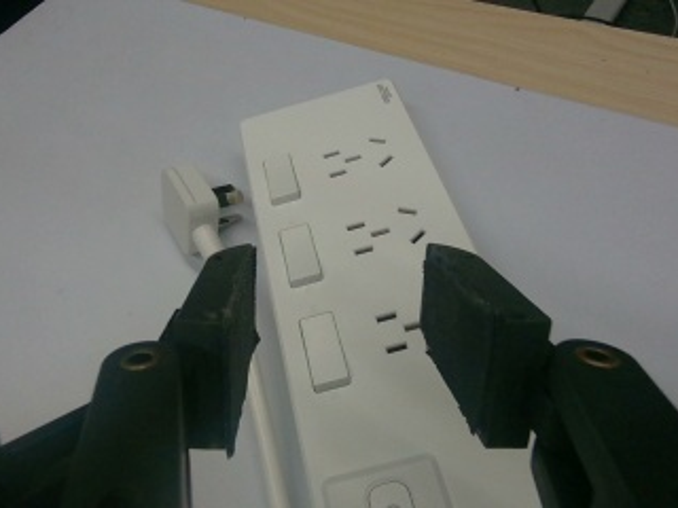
(1) What distance is the strip at <359, 286> from the camera at (cm)?
Solution: Around 18.7 cm.
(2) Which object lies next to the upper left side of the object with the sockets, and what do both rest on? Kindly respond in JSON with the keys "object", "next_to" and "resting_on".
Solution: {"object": "white plug", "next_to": "white power strip", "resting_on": "pale surface"}
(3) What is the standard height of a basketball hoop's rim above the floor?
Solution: 10 feet (about 3.05 metres)
(4) i need the depth for the surface at <659, 161>
[cm]
Solution: Around 23.1 cm.
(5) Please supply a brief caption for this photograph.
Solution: Gripper above a white power strip
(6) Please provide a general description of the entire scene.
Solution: A white power strip with rocker switches and sockets lies on a pale surface, with its cord and plug to the left. Two dark gripper fingers extend into the view from the lower left and lower right. A light wood-coloured band crosses the upper right of the image.
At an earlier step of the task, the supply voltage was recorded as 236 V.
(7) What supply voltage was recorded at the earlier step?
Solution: 236 V
(8) Please report the distance between the lens and the plug at <195, 208>. [cm]
Solution: Around 20.6 cm.
